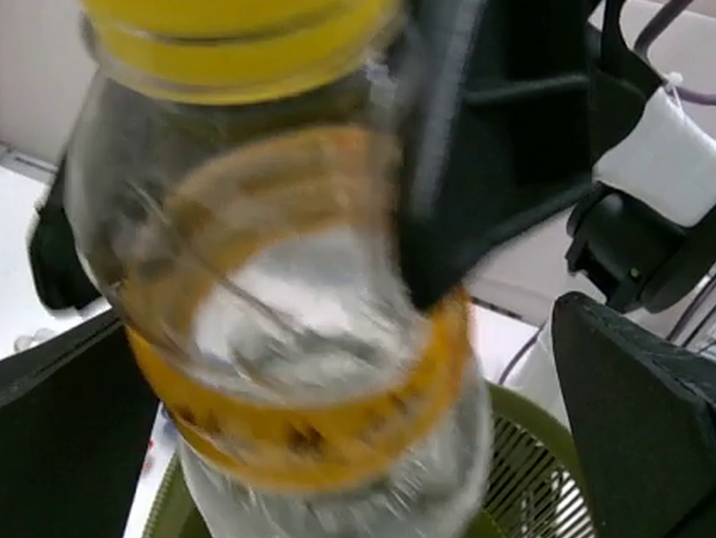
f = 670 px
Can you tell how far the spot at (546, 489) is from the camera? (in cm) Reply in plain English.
The distance from the camera to the spot at (546, 489) is 44.0 cm.
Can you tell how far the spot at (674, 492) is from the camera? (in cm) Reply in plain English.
The distance from the camera to the spot at (674, 492) is 8.5 cm.
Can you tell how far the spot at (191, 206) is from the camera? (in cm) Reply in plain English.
The distance from the camera to the spot at (191, 206) is 6.9 cm.
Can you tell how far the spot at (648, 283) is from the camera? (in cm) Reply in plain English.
The distance from the camera to the spot at (648, 283) is 47.2 cm.
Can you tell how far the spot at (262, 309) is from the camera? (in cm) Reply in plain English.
The distance from the camera to the spot at (262, 309) is 7.3 cm.
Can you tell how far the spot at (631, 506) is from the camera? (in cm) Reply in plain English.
The distance from the camera to the spot at (631, 506) is 10.0 cm.
